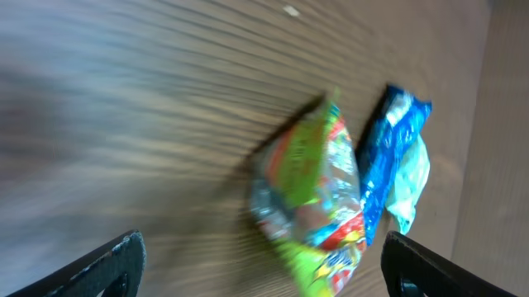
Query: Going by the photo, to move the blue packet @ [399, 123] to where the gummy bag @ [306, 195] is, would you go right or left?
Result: left
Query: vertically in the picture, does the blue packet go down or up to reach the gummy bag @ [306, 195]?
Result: down
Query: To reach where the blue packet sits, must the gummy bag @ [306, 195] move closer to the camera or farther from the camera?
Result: farther
